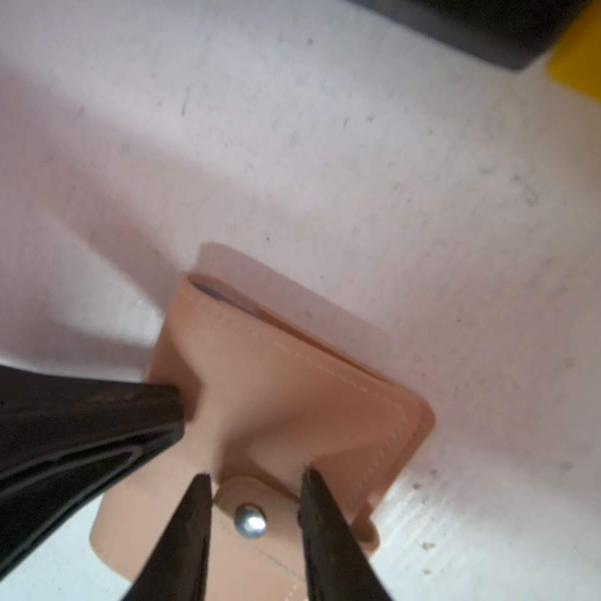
What distance separates the round metal snap button at (250, 520) from the camera in mm?
From the lens, the round metal snap button at (250, 520) is about 98 millimetres away.

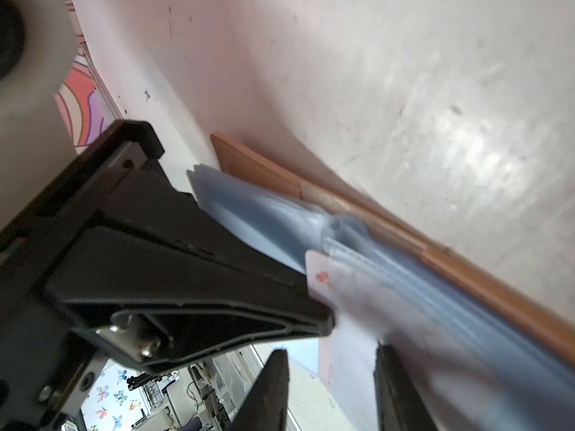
What distance separates the white credit card at (329, 289) from the camera in mm?
From the lens, the white credit card at (329, 289) is about 103 millimetres away.

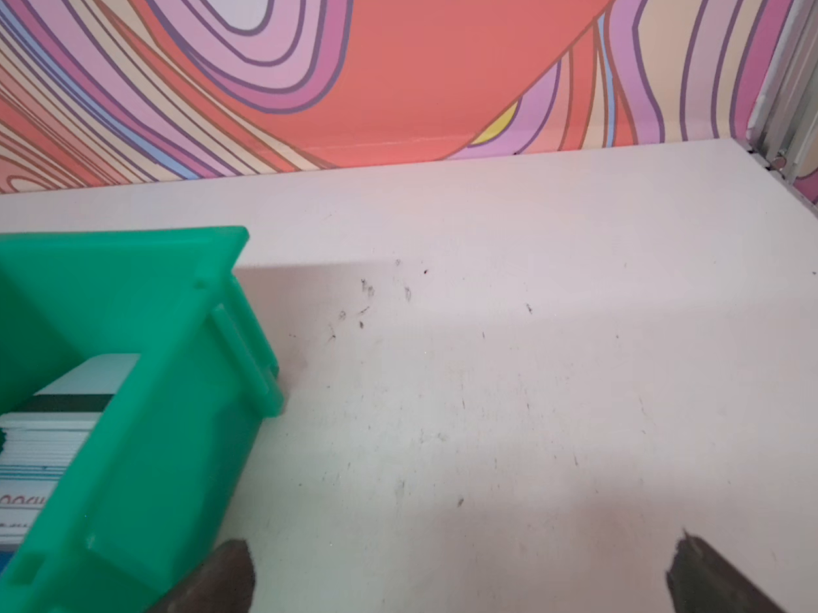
What distance separates the green bin at (145, 357) from the camera in mm?
From the lens, the green bin at (145, 357) is about 141 millimetres away.

